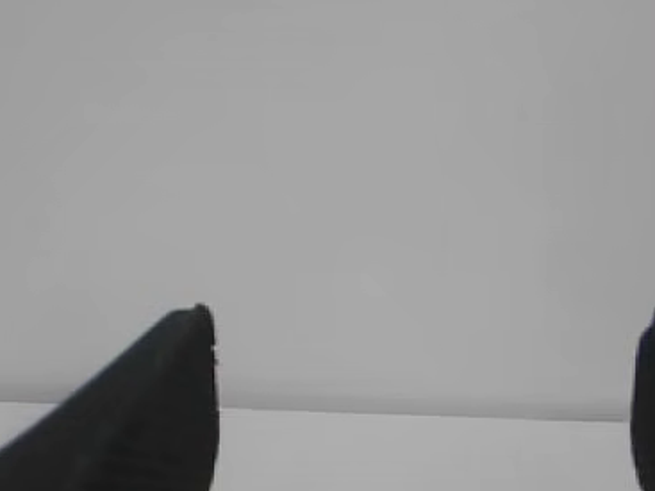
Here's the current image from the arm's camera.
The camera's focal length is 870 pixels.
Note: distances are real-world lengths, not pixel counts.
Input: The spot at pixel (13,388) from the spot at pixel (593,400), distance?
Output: around 18 inches
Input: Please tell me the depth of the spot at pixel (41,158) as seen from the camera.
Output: around 25 inches
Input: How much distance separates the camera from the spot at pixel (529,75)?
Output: around 21 inches
